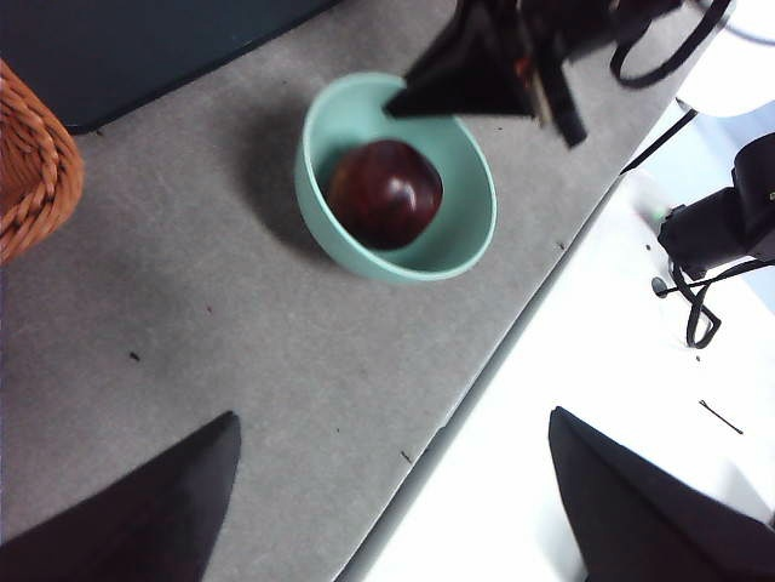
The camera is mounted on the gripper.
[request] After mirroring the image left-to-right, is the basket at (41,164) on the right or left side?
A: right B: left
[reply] A
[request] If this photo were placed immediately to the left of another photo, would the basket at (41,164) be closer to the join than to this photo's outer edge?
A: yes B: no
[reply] B
